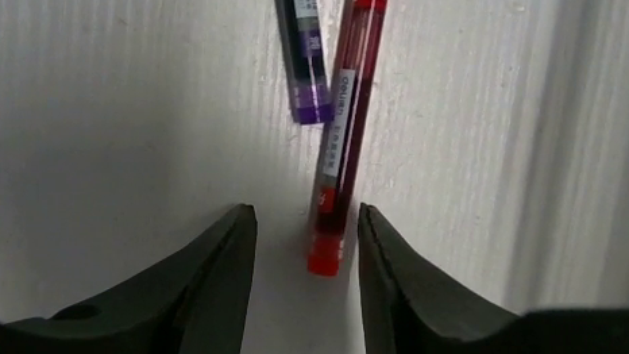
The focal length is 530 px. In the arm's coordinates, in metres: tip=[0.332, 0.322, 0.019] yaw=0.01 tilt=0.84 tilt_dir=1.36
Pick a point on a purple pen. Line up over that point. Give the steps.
Purple pen: at (297, 3)
Going straight down, the gripper lands at: (302, 215)
Gap right in the image: about -0.003 m
Gap up in the image: about 0.058 m
Image right, in the arm's axes = (cos(yaw), sin(yaw)) = (cos(0.01), sin(0.01)) = (1.000, 0.010)
Image up, in the arm's axes = (-sin(yaw), cos(yaw)) = (-0.010, 1.000)
Move = gap right * image right + gap up * image up = -0.003 * (1.000, 0.010) + 0.058 * (-0.010, 1.000) = (-0.004, 0.058) m
Goal = tip + move = (0.332, 0.322) + (-0.004, 0.058) = (0.328, 0.380) m
Length of the move = sqrt((-0.004)^2 + 0.058^2) = 0.058 m
Lined up before moving (within 0.02 m)? 0.058 >= 0.02, so no
